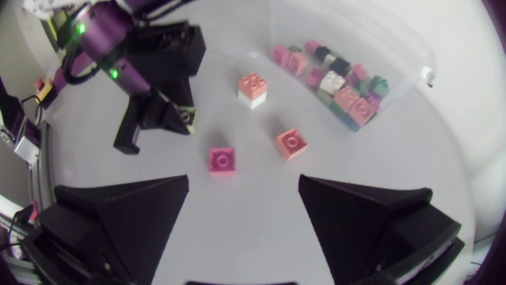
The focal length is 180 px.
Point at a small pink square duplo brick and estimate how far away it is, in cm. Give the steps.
Position in the image: (222, 161)
Opposite edges: (222, 148), (222, 176)
Size in pixels = 176 - 148 = 28 px
Real size ≈ 3.5 cm
Distance = focal length · real size / size in pixels = 180 · 3.5 / 28 = 22.5 cm
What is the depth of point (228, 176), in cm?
22.6
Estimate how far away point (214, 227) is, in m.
0.19
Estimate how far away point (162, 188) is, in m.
0.07
